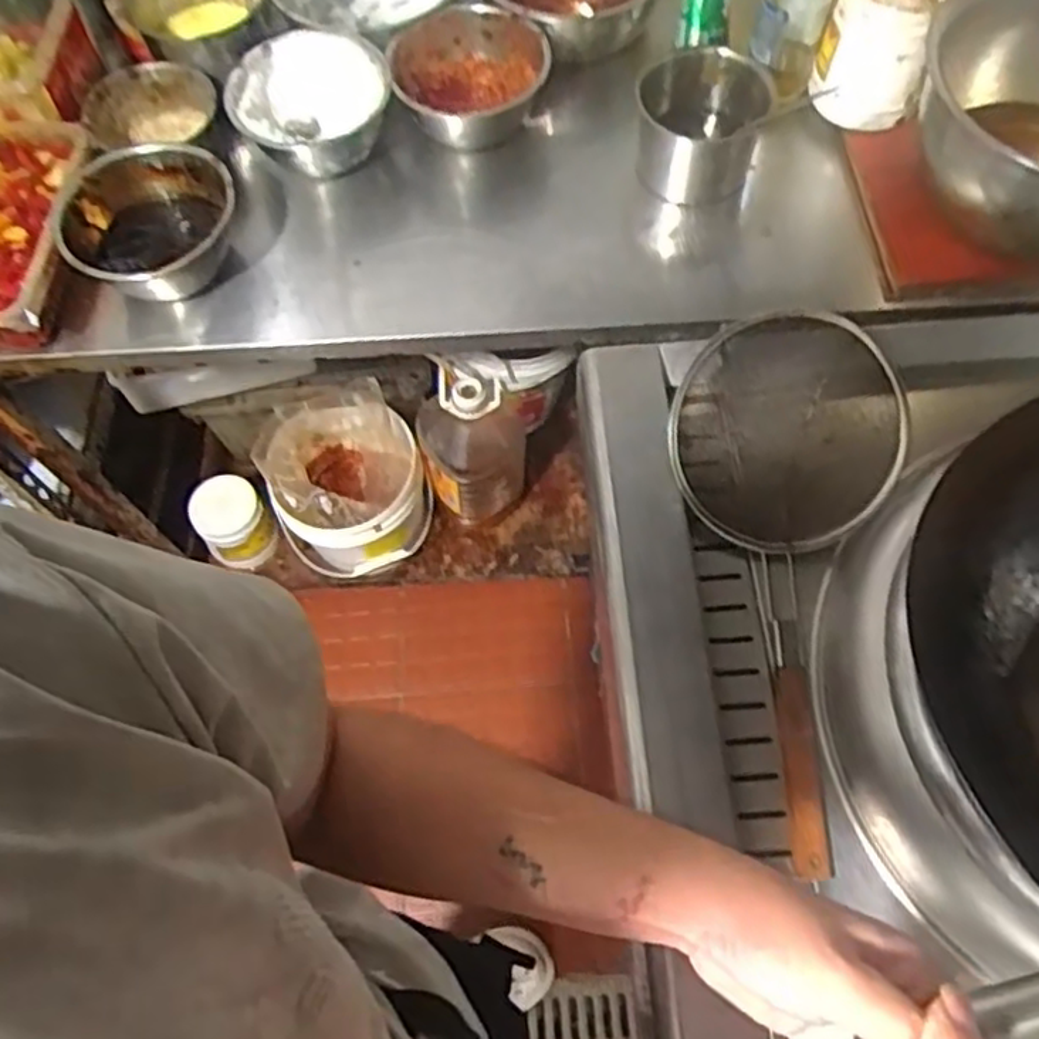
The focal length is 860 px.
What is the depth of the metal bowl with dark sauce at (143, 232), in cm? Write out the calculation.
Opposite edges: (52, 222), (232, 222)
True span ≈ 18.8 cm
Apparent span = 232 − 52 = 180 px
Distance = focal length × true span / apparent span = 860 × 18.8 / 180 = 89.8 cm
